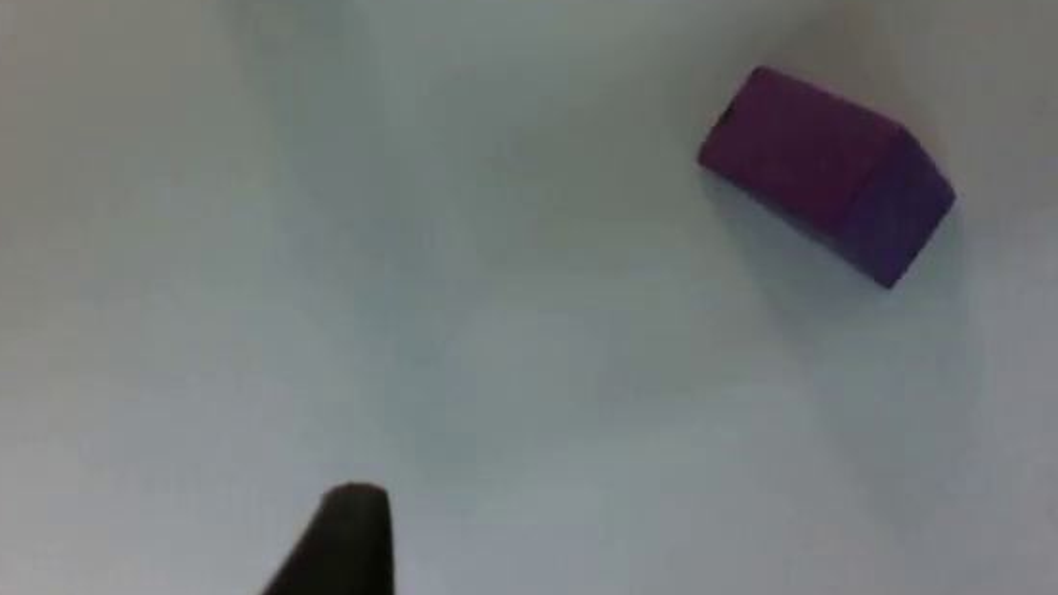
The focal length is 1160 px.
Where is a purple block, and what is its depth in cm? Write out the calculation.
Pixel: (848, 175)
Opposite edges: (795, 222), (870, 111)
Apparent size = sqrt((870 - 795)^2 + (222 - 111)^2) = 134 px
True size: about 2.8 cm
Distance from the camera = focal length * true size / apparent size = 1160 * 2.8 / 134 = 24.2 cm
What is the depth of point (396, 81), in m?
0.289
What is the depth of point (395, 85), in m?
0.289
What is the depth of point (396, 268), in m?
0.291
